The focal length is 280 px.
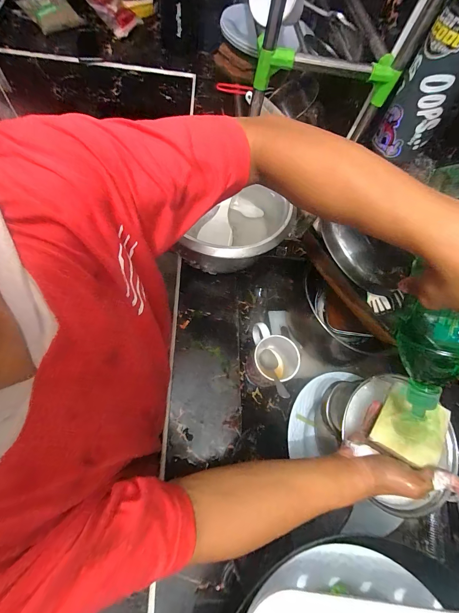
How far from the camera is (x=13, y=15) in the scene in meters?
0.88

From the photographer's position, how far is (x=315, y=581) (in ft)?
1.06

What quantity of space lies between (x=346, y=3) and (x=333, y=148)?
556mm

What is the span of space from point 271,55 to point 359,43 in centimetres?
23.3

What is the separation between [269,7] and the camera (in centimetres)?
56.2

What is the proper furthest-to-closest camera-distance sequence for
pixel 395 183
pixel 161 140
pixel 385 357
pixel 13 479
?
pixel 385 357, pixel 161 140, pixel 395 183, pixel 13 479

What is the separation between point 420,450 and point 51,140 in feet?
1.70

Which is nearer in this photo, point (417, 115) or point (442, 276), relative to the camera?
point (442, 276)

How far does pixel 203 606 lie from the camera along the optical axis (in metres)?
0.38

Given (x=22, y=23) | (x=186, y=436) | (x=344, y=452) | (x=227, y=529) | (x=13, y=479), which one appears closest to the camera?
(x=13, y=479)

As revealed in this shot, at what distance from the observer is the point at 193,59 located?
94.0cm

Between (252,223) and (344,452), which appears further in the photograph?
(252,223)

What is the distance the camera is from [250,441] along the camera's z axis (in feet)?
1.52

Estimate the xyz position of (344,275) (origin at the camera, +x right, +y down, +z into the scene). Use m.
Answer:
(0.219, -0.060, 0.537)

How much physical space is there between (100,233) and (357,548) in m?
0.44

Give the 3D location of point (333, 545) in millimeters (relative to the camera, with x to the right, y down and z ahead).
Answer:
(120, 275, 344)

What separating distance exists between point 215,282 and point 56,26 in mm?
1100

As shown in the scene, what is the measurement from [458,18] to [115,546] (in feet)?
2.31

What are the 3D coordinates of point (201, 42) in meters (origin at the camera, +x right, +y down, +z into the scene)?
(-0.096, -0.886, 0.899)

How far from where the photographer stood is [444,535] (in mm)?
457

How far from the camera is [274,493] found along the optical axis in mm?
324

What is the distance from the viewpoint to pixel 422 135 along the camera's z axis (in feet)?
1.58

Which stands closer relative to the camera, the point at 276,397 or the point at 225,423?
the point at 225,423
